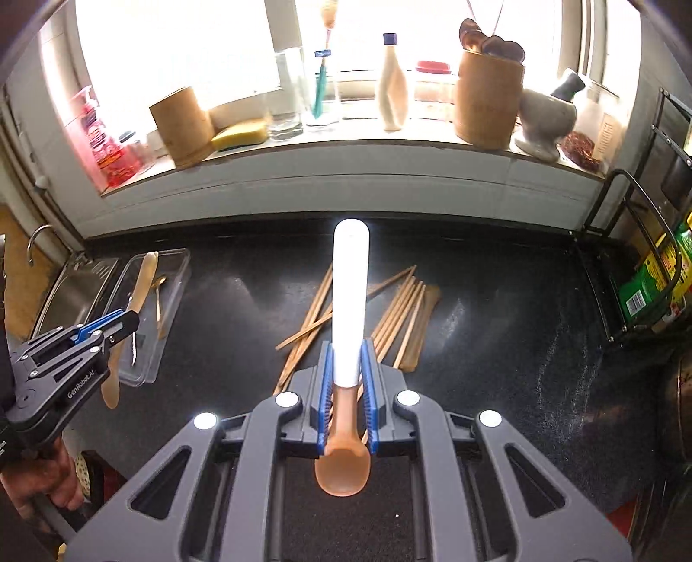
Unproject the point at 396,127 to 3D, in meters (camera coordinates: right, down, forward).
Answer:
(0.072, -0.228, 0.335)

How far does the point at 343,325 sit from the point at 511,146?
0.383m

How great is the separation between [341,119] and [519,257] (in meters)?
0.388

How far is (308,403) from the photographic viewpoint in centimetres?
8.0

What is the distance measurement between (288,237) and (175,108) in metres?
0.318

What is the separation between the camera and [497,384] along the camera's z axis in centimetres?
28.8

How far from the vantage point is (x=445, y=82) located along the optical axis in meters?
0.283

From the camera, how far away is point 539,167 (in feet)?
0.988

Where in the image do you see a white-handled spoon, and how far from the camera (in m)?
[349,303], 0.131 m

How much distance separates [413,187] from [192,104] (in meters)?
0.389

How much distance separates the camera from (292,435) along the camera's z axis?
0.066 m

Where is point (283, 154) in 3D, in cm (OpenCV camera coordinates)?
(-9.7, -19.8, 36.2)

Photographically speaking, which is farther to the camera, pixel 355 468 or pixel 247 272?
pixel 247 272

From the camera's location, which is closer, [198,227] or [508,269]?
[508,269]

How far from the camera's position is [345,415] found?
111 millimetres

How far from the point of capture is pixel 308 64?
292 mm

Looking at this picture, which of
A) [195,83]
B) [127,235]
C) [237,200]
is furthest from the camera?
[127,235]

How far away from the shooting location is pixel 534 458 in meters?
0.043
